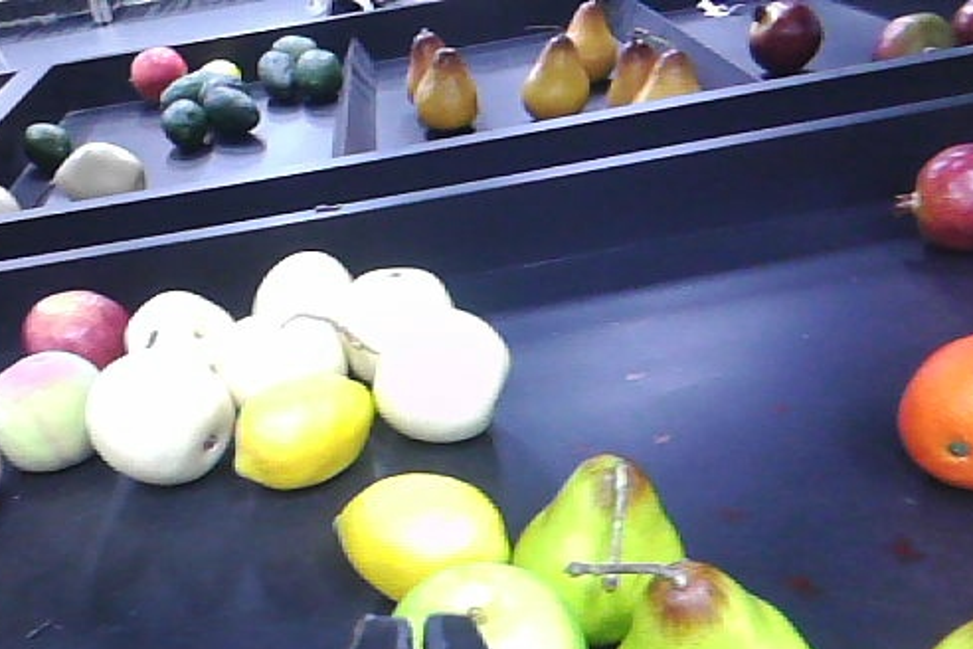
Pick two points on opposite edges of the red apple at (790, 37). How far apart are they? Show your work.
Physical size ≈ 8.0 cm
Edge pixels: (748, 37), (821, 37)
Apparent size = 821 − 748 = 73 px
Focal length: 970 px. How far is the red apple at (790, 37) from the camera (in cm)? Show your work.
Depth = focal length × physical size / apparent size = 970 × 8.0 / 73 = 106.3 cm
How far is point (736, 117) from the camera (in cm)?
88.8
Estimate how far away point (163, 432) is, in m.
0.575
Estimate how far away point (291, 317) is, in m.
0.636
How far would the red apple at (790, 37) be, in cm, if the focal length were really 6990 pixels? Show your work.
Depth = focal length × physical size / apparent size = 6990 × 8.0 / 73 = 766.0 cm
